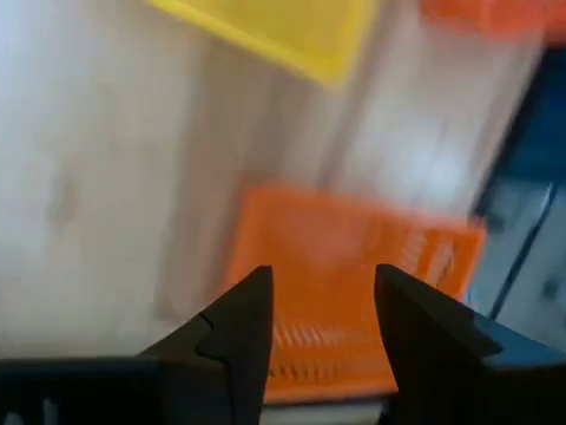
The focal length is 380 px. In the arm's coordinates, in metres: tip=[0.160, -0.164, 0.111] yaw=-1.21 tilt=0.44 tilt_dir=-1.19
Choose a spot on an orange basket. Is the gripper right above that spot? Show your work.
Orange basket: at (323, 235)
Going straight down, the gripper lands at: (214, 184)
Gap right in the picture ≈ 0.070 m
Gap up in the picture ≈ -0.043 m
Picture right, in the arm's axes = (cos(yaw), sin(yaw)) = (cos(-1.21), sin(-1.21)) = (0.353, -0.936)
Picture up, in the arm's axes = (-sin(yaw), cos(yaw)) = (0.936, 0.353)
Move = gap right × picture right + gap up × picture up = 0.070 × (0.353, -0.936) + (-0.043) × (0.936, 0.353) = (-0.016, -0.081) m
Goal = tip + move = (0.160, -0.164) + (-0.016, -0.081) = (0.144, -0.245) m
Distance to move = √((-0.016)² + (-0.081)²) = 0.083 m
Lined up (within 0.02 m)? 0.083 ≥ 0.02, so no
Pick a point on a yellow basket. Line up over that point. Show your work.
Yellow basket: at (304, 33)
Going straight down, the gripper lands at: (214, 184)
Gap right in the picture ≈ 0.056 m
Gap up in the picture ≈ 0.079 m
Picture right, in the arm's axes = (cos(yaw), sin(yaw)) = (cos(-1.21), sin(-1.21)) = (0.353, -0.936)
Picture up, in the arm's axes = (-sin(yaw), cos(yaw)) = (0.936, 0.353)
Move = gap right × picture right + gap up × picture up = 0.056 × (0.353, -0.936) + 0.079 × (0.936, 0.353) = (0.094, -0.025) m
Goal = tip + move = (0.160, -0.164) + (0.094, -0.025) = (0.254, -0.189) m
Distance to move = √(0.094² + (-0.025)²) = 0.097 m
Lined up to begin with (within 0.02 m)? 0.097 ≥ 0.02, so no
